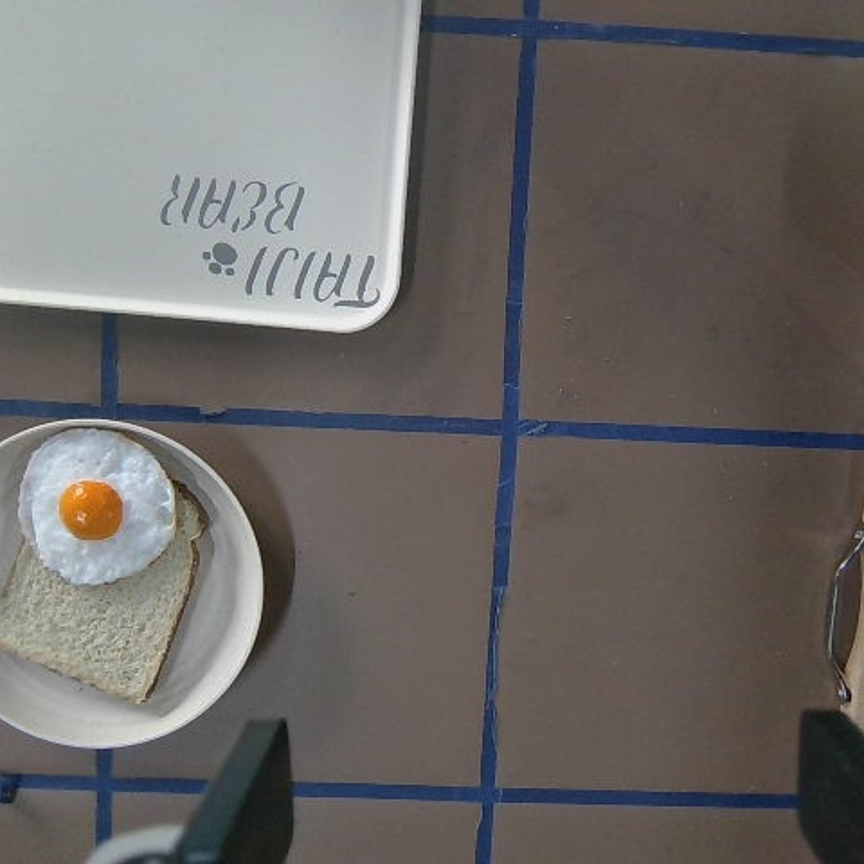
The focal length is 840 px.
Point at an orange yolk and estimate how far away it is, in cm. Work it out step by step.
Location: (90, 503)
Opposite edges: (60, 510), (121, 510)
Apparent size = 121 − 60 = 61 px
Actual size ≈ 3.4 cm
Distance from the camera = focal length × actual size ÷ apparent size = 840 × 3.4 ÷ 61 = 46.8 cm
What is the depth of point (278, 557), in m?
0.518
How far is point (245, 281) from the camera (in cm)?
50.0
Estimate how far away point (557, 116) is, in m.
0.498
